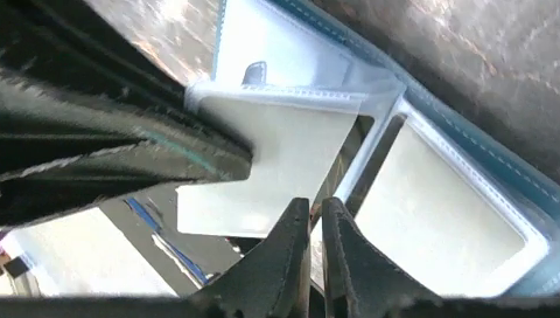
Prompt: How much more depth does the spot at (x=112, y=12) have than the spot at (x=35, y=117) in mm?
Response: By about 146 mm.

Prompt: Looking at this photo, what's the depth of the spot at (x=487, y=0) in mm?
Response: 134 mm, roughly.

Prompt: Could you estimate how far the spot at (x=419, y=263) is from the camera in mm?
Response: Looks like 186 mm.

